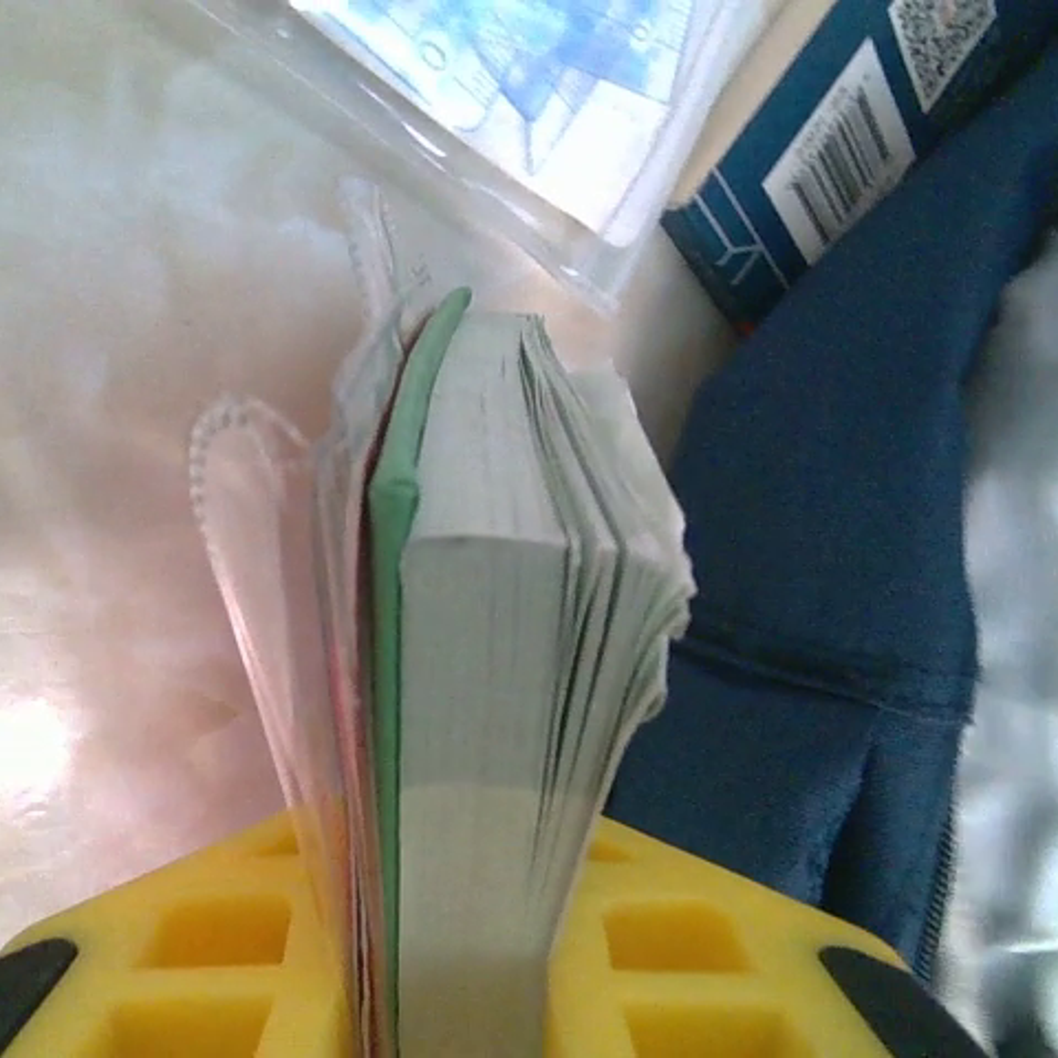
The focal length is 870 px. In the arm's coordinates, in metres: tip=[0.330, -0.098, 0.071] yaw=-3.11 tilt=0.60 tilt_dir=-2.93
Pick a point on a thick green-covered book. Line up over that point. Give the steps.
Thick green-covered book: at (510, 662)
Spot straight below the gripper: (244, 646)
Gap right in the picture ≈ -0.015 m, ignoring height (the point only appears right of the landing spot because of the viewpoint)
Gap up in the picture ≈ 0.040 m
Picture right, in the arm's axes = (cos(yaw), sin(yaw)) = (cos(-3.11), sin(-3.11)) = (-1.000, -0.032)
Picture up, in the arm's axes = (-sin(yaw), cos(yaw)) = (0.032, -1.000)
Move = gap right × picture right + gap up × picture up = -0.015 × (-1.000, -0.032) + 0.040 × (0.032, -1.000) = (0.016, -0.040) m
Target = tip + move = (0.330, -0.098) + (0.016, -0.040) = (0.346, -0.138) m
Length of the move = √(0.016² + (-0.040)²) = 0.043 m
Lined up already (within 0.02 m)? 0.043 ≥ 0.02, so no
